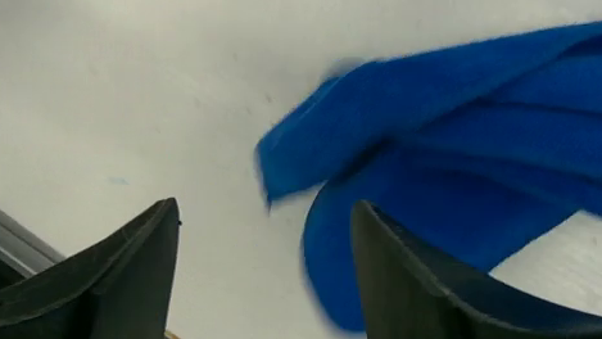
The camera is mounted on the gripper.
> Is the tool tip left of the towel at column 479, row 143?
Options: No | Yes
Yes
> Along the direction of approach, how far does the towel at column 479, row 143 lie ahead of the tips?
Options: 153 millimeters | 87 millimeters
87 millimeters
